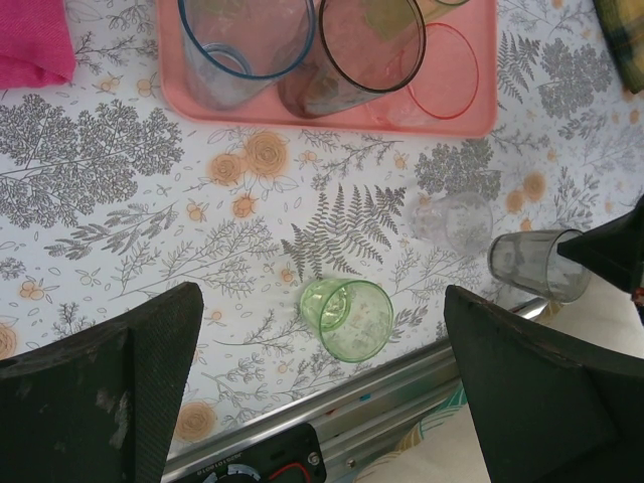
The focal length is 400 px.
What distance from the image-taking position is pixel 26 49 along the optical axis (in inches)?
11.33

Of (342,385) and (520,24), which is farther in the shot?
(520,24)

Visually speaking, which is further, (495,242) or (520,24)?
(520,24)

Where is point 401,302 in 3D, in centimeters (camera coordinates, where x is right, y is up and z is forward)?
(9.7, -6.9, 45.5)

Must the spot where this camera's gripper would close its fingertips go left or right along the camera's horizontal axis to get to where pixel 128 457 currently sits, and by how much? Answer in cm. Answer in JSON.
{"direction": "left", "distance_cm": 4.7}

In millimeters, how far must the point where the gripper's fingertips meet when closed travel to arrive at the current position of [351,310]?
260

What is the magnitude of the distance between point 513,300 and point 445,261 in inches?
5.03

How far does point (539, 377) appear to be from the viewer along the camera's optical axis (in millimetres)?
82

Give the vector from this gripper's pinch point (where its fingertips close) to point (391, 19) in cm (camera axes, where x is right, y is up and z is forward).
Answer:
(5.3, 18.2, 13.7)

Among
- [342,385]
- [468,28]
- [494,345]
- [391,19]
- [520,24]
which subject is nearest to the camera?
[494,345]

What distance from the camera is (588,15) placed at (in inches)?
21.47

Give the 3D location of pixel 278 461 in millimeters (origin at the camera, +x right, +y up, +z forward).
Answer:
(-41, -223, 399)

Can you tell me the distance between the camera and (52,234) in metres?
0.324

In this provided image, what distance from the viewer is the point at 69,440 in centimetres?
7.3

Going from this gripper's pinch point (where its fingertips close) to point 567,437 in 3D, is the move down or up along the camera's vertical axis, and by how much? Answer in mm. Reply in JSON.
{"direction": "down", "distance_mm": 18}

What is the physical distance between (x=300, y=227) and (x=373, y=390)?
20.6cm

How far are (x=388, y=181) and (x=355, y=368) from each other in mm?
211

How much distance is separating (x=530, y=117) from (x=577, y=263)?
0.746 feet

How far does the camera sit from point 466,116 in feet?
1.545

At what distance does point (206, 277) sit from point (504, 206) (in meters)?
0.379

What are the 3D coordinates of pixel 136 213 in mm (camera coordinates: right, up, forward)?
(-161, 25, 347)

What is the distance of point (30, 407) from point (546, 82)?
24.71 inches

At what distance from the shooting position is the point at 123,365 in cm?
9.2

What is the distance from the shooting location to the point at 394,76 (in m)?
0.293

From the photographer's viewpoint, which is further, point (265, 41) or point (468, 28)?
point (468, 28)

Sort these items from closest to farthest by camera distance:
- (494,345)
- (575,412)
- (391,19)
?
(575,412) → (494,345) → (391,19)

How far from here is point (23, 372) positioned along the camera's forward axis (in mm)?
64
